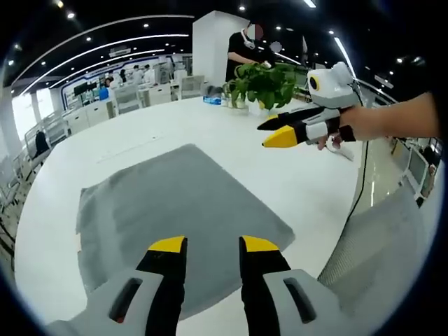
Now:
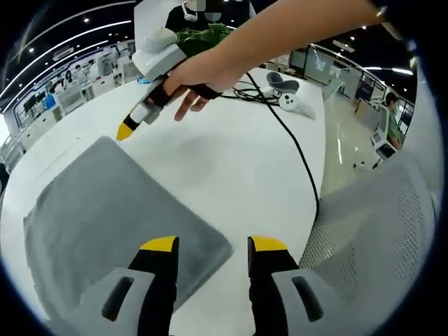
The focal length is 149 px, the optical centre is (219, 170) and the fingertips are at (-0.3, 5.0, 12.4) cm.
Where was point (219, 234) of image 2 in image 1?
[286, 226]
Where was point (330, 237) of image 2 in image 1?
[353, 251]
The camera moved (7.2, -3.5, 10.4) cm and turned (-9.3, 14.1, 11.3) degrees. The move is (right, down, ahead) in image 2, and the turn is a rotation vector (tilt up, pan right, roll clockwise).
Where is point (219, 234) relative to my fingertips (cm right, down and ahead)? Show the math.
In image 1: (286, 226)
Lens distortion: large, but it has little effect on this depth
With the camera's turn undone = (286, 226) rotated by (9.3, -14.1, -11.3) degrees = (250, 188)
Shift in y = 188 - 234 = -46 px
Pixels from centre = 188 - 170 = 18 px
Depth = (focal length * move down - pixels from centre * move ahead) / shift = (149 * (-3.5) - 18 * 10.4) / (-46) = (-521.5 - 187.2) / (-46) = -708.7 / (-46) = 15.4 cm
Right of the camera ~ 0.0 cm
Down from the camera ~ 7.1 cm
From the fingertips = (right, down, depth) - fingertips = (0.0, 7.1, 15.4) - (-0.3, 5.0, 12.4) = (0.3, 2.1, 3.0) cm
If I closed now, would that point be between the fingertips? no
